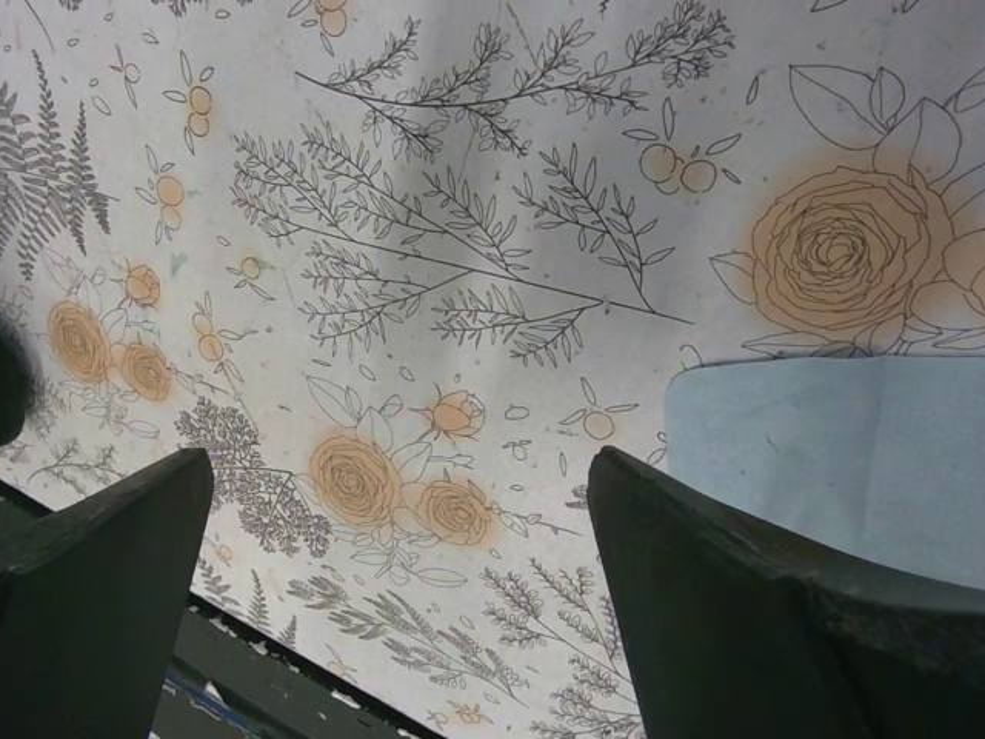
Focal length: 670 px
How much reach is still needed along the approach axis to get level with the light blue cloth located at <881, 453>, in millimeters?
12 mm
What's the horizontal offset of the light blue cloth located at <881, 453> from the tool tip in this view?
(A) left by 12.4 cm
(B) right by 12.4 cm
(B) right by 12.4 cm
